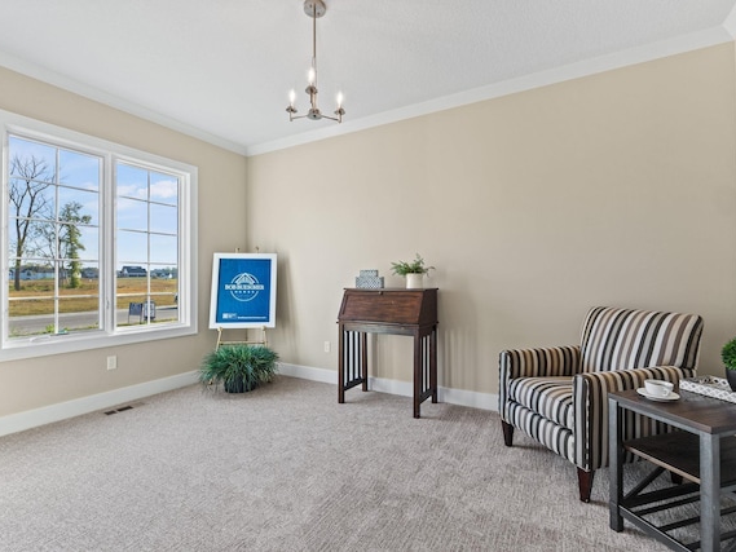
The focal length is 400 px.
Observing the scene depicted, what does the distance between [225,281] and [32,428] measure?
201 centimetres

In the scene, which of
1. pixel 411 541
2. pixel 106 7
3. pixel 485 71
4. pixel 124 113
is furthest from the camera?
pixel 124 113

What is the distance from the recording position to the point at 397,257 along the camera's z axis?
12.6 feet

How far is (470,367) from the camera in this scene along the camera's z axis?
3463 millimetres

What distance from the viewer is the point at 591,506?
203 cm

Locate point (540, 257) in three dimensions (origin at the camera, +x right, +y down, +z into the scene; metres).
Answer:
(1.38, -0.15, 3.16)

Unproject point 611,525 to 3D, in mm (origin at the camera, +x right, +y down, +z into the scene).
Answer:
(1156, 1185, 1863)

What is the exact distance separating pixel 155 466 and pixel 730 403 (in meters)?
3.09

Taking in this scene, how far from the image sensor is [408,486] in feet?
7.35

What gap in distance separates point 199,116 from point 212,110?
0.80ft

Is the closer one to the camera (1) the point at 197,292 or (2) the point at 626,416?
(2) the point at 626,416

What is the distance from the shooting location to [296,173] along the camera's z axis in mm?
4514

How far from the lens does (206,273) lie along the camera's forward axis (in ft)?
14.8

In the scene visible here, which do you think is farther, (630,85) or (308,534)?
(630,85)

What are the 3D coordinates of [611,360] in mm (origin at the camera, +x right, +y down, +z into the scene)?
(1550, 535, 2498)

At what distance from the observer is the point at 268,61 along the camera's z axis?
9.88 feet

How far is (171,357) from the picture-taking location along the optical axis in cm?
411

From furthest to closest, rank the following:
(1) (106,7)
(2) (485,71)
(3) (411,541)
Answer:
(2) (485,71), (1) (106,7), (3) (411,541)

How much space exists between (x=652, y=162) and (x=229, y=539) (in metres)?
3.44

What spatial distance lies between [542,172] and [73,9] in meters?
3.39

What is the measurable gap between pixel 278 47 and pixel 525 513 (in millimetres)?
3267

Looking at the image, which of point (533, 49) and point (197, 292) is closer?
point (533, 49)

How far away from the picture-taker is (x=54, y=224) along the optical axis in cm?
336
